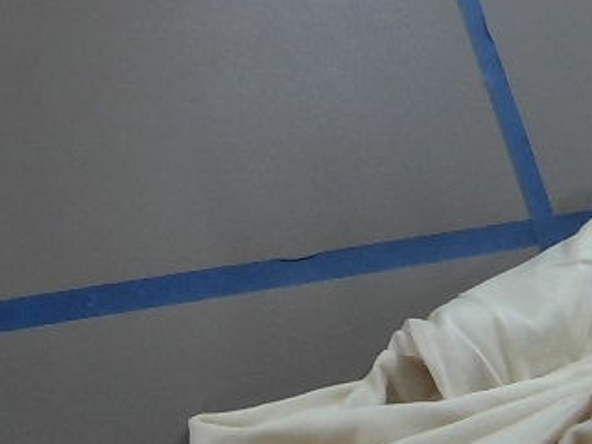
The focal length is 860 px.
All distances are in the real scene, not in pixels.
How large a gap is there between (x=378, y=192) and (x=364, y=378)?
6.7 centimetres

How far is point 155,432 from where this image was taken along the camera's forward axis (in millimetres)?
268

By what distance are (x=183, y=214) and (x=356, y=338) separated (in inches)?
2.83

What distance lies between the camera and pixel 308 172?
1.011 feet

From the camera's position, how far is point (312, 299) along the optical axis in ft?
0.967

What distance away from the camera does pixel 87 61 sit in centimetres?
29.8

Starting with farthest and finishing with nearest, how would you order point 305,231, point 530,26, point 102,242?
point 530,26 → point 305,231 → point 102,242

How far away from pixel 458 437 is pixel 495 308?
50mm

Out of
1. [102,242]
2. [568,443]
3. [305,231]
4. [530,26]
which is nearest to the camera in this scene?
[568,443]

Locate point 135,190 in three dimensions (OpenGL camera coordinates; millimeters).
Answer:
(-55, 11, -289)

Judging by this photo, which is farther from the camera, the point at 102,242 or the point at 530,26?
the point at 530,26

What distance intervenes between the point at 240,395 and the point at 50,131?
0.357 ft

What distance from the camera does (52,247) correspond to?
0.906 ft

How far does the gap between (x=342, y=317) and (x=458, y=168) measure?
7.5cm

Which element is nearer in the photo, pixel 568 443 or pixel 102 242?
pixel 568 443

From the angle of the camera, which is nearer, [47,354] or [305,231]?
[47,354]

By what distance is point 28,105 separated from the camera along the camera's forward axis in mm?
287

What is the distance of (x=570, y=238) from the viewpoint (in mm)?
322

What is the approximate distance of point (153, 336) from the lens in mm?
277

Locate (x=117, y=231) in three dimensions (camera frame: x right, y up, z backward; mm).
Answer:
(-60, -3, -283)

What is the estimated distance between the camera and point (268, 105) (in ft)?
1.022

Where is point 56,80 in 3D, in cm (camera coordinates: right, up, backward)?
(-8.4, 5.0, -29.2)
